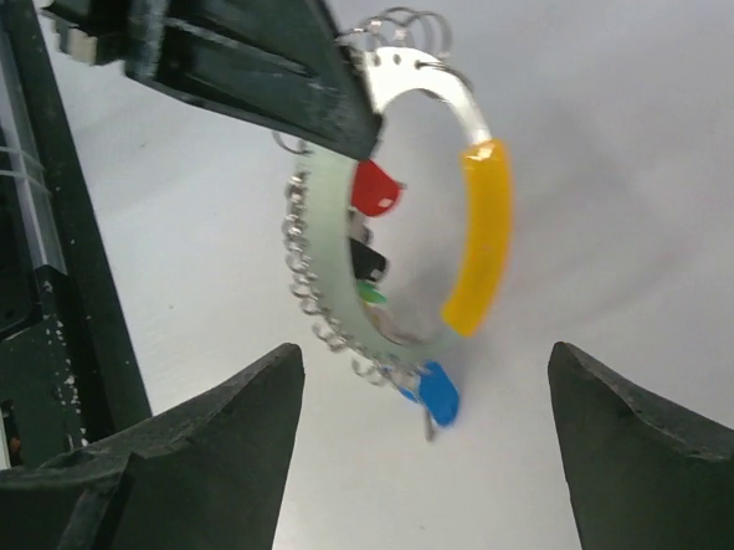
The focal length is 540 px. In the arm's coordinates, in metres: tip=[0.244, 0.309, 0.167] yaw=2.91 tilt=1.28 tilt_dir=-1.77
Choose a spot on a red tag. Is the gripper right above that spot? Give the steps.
Red tag: at (378, 191)
Where the gripper would land: (465, 433)
Error right in the picture: about -0.031 m
Error up in the picture: about 0.097 m
Picture right, in the arm's axes = (cos(yaw), sin(yaw)) = (cos(2.91), sin(2.91)) = (-0.973, 0.230)
Picture up, in the arm's axes = (-sin(yaw), cos(yaw)) = (-0.230, -0.973)
Move = error right * picture right + error up * picture up = -0.031 * (-0.973, 0.230) + 0.097 * (-0.230, -0.973) = (0.008, -0.102) m
New position = tip + move = (0.244, 0.309) + (0.008, -0.102) = (0.252, 0.207) m
Distance to move = sqrt(0.008^2 + (-0.102)^2) = 0.102 m
Lined up (within 0.02 m)? 0.102 >= 0.02, so no
